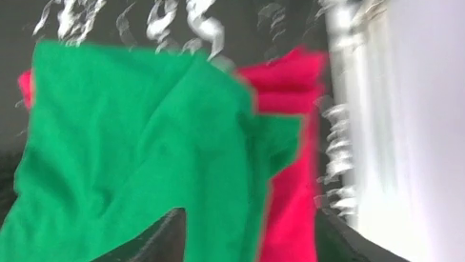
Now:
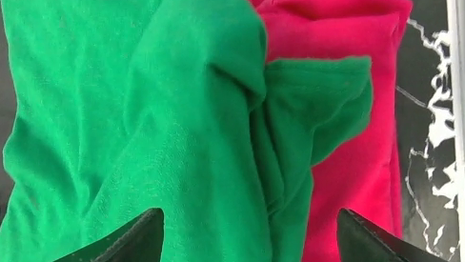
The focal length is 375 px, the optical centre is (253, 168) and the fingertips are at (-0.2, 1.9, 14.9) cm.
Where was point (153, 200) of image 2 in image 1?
[164, 203]
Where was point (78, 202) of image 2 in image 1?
[82, 211]
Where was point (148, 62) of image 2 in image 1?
[177, 108]
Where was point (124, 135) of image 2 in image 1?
[132, 159]
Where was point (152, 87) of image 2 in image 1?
[172, 125]
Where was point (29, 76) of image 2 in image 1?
[47, 116]
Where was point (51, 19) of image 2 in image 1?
[79, 76]
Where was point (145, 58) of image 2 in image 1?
[175, 105]
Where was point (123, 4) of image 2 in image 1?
[144, 71]
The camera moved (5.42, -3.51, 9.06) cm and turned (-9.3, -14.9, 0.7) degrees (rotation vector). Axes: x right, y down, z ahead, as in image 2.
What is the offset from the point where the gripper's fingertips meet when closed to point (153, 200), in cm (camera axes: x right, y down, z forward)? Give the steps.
Match in image 1: (164, 203)
Lens distortion: small
With the camera's turn undone = (164, 203) rotated by (9.3, 14.9, -0.7) degrees = (263, 142)
Parallax in x = 263 - 153 = 110 px
Pixels from centre = 263 - 253 = 10 px
Depth = (focal length × move right - pixels from centre × move ahead) / parallax = (375 × 5.42 - 10 × 9.06) / 110 = (2032.5 - 90.6) / 110 = 1941.9 / 110 = 17.7 cm
Right of the camera = (x - centre x) × depth / focal length = (153 - 253) × 17.7 / 375 = -4.7 cm
Down from the camera = (y - centre y) × depth / focal length = (200 - 168) × 17.7 / 375 = 1.5 cm
From the fingertips = (right, down, depth) - fingertips = (-4.7, 1.5, 17.7) - (-0.2, 1.9, 14.9) = (-4.5, -0.4, 2.8) cm
Between the fingers? no
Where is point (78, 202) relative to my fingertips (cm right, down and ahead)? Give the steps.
Match in image 1: (82, 211)
Lens distortion: small
With the camera's turn undone = (82, 211) rotated by (9.3, 14.9, -0.7) degrees = (190, 150)
Parallax in x = 190 - 78 = 112 px
Pixels from centre = 190 - 253 = -63 px
Depth = (focal length × move right - pixels from centre × move ahead) / parallax = (375 × 5.42 - (-63) × 9.06) / 112 = (2032.5 - (-570.78)) / 112 = 2603.28 / 112 = 23.2 cm
Right of the camera = (x - centre x) × depth / focal length = (78 - 253) × 23.2 / 375 = -10.8 cm
Down from the camera = (y - centre y) × depth / focal length = (202 - 168) × 23.2 / 375 = 2.1 cm
From the fingertips = (right, down, depth) - fingertips = (-10.8, 2.1, 23.2) - (-0.2, 1.9, 14.9) = (-10.6, 0.2, 8.3) cm
Between the fingers? no
